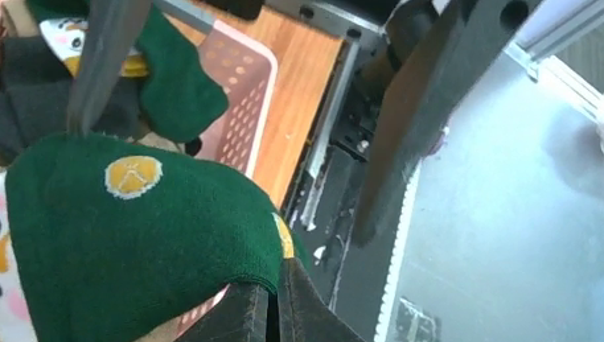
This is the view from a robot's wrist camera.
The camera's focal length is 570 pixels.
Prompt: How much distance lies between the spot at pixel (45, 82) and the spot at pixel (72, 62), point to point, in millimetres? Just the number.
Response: 22

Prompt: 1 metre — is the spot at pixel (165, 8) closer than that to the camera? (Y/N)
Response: Y

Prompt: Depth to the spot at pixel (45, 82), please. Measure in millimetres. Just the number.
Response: 374

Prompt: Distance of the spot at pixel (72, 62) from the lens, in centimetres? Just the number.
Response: 37.7

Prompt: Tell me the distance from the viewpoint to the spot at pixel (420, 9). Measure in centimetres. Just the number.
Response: 56.3

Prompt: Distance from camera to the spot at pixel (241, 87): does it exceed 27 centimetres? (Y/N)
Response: Y

